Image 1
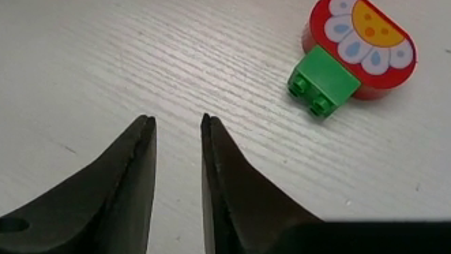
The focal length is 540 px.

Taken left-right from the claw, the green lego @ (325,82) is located 2.8 inches to the right.
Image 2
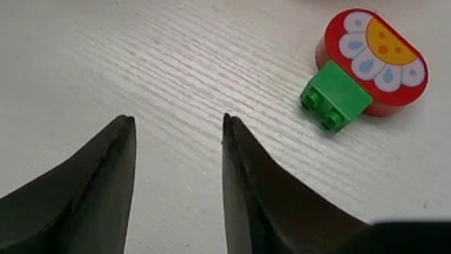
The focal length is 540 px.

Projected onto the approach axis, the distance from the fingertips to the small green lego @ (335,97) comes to 3.6 inches.
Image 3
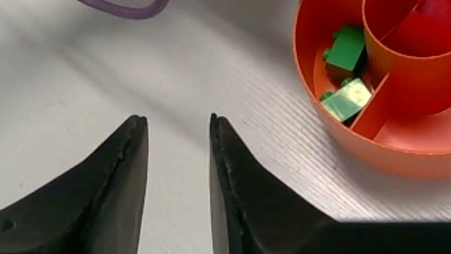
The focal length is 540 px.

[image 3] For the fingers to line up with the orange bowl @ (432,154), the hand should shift 5.1 inches to the right.
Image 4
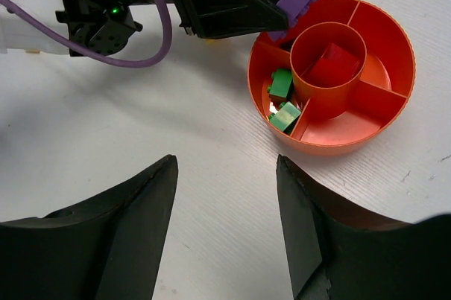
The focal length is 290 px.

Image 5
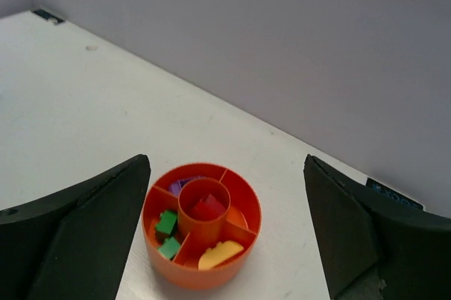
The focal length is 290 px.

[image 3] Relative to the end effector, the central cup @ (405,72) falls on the right.
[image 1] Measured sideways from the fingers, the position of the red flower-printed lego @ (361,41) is 3.7 inches to the right.
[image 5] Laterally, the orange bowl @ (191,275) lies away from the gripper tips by 1.9 inches to the left.
